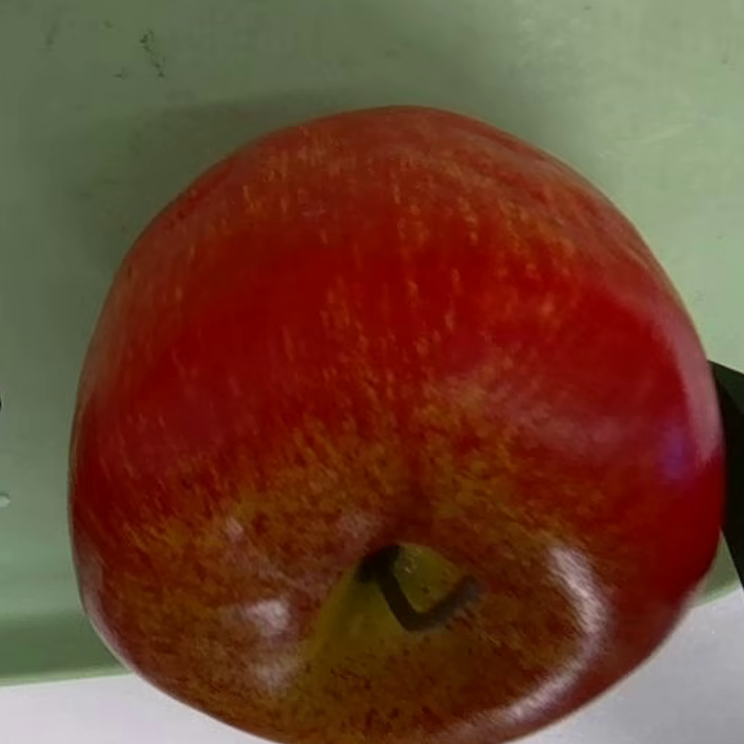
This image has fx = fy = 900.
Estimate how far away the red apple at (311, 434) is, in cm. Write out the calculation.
Real size ≈ 6.3 cm
Edges: (73, 434), (721, 434)
Size in pixels = 721 - 73 = 648 px
Depth = focal length * real size / size in pixels = 900 * 6.3 / 648 = 8.8 cm
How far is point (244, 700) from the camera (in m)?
0.103
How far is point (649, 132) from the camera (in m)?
0.133
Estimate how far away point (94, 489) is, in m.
0.092
